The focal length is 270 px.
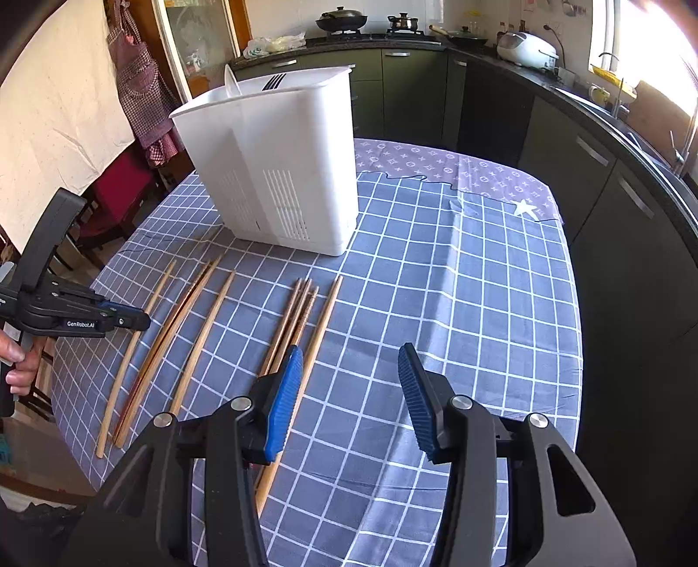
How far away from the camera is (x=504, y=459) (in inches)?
5.38

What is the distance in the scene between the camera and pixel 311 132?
0.142m

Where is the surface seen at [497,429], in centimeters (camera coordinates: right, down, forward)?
(4.6, 4.3, 6.4)

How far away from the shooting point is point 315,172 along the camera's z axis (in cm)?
16.8

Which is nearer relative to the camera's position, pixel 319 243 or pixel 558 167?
pixel 319 243

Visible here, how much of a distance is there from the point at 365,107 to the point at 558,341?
169.0 cm

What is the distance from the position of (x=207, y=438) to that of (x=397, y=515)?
0.468 ft

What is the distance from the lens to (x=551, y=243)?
0.236 metres

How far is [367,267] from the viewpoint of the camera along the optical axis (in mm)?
240

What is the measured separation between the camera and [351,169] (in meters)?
0.202

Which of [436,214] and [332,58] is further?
[332,58]

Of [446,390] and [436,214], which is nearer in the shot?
[446,390]

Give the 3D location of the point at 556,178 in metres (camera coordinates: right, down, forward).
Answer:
(0.637, -0.333, 0.580)

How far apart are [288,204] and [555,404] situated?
0.269m

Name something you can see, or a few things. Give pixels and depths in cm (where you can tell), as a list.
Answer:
- mauve patterned cloth (458, 168): 32.0 cm
- white slotted caddy (284, 165): 17.0 cm
- rice cooker (526, 45)
- hob (350, 36)
- checked apron (139, 87)

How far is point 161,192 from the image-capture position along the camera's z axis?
124.4 cm

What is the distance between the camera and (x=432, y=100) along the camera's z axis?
132.3 cm

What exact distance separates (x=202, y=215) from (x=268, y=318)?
0.204 m
